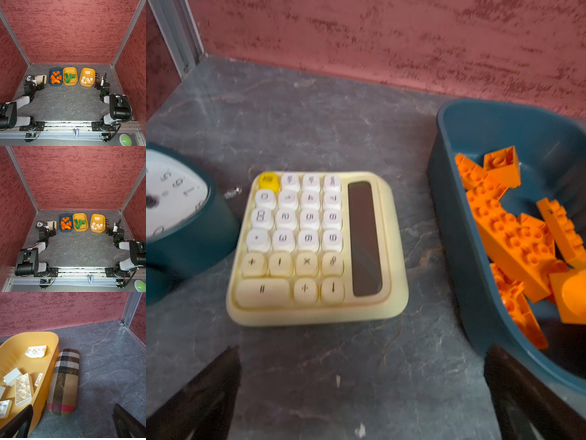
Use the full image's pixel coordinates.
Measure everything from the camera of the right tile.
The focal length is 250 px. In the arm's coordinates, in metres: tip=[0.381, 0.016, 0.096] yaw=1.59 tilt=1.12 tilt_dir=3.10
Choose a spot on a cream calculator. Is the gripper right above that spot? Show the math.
Cream calculator: pixel (317, 247)
Spot straight below the gripper: (345, 382)
Gap right in the image ≈ -0.026 m
Gap up in the image ≈ 0.079 m
Image right, in the arm's axes = (cos(yaw), sin(yaw)) = (cos(1.59), sin(1.59)) = (-0.019, 1.000)
Image up, in the arm's axes = (-sin(yaw), cos(yaw)) = (-1.000, -0.019)
Move = gap right × image right + gap up × image up = -0.026 × (-0.019, 1.000) + 0.079 × (-1.000, -0.019) = (-0.079, -0.028) m
Goal = tip + move = (0.381, 0.016) + (-0.079, -0.028) = (0.302, -0.012) m
Length of the move = √((-0.079)² + (-0.028)²) = 0.084 m
Lined up (within 0.02 m)? 0.084 ≥ 0.02, so no
